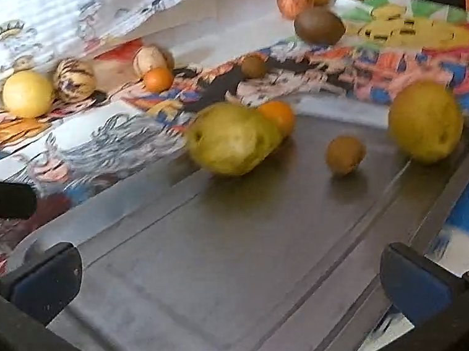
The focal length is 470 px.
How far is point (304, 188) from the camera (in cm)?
30.1
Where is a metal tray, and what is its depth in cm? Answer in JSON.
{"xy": [225, 266], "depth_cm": 24.7}
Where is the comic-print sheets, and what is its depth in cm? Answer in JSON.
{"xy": [442, 62], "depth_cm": 44.4}
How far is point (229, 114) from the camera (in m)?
0.31
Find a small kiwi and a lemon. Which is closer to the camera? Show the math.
Small kiwi: pixel (345, 154), depth ≈ 29.9 cm
Lemon: pixel (27, 93), depth ≈ 47.2 cm
Compare the depths: 29.9 < 47.2
Closer to the camera: small kiwi
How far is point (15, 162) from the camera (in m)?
0.38
